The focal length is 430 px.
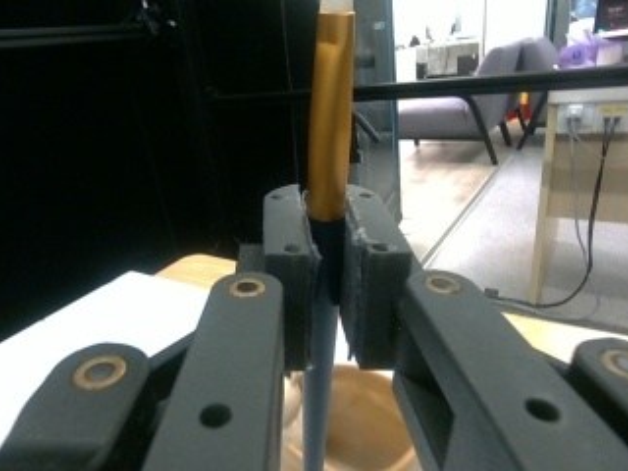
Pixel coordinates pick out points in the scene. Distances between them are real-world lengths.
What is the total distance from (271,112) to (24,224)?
0.76m

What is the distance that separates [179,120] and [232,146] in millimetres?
192

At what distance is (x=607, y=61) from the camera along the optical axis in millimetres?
1368

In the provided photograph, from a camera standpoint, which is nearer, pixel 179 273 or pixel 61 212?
pixel 179 273

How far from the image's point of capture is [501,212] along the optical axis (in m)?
2.34

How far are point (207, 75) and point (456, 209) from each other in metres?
1.64

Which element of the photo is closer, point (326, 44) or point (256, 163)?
point (326, 44)

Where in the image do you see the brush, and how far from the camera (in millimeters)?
(328, 118), 93 millimeters

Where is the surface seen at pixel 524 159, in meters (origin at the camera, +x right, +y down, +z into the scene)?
(1.507, -0.543, 3.149)

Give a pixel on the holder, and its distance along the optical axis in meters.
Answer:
(369,417), 0.234 meters

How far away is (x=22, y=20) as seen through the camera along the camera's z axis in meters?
0.96

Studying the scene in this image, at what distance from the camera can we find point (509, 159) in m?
3.20

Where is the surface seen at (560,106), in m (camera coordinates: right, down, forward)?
(0.702, -0.368, 1.258)

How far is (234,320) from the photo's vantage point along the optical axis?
6.5 centimetres

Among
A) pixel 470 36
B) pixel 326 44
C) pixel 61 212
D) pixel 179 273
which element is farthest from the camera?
pixel 470 36

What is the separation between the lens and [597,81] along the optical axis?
0.87 m

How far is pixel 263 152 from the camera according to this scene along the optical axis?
140.4 cm

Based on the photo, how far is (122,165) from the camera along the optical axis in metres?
1.25

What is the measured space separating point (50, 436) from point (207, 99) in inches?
56.28
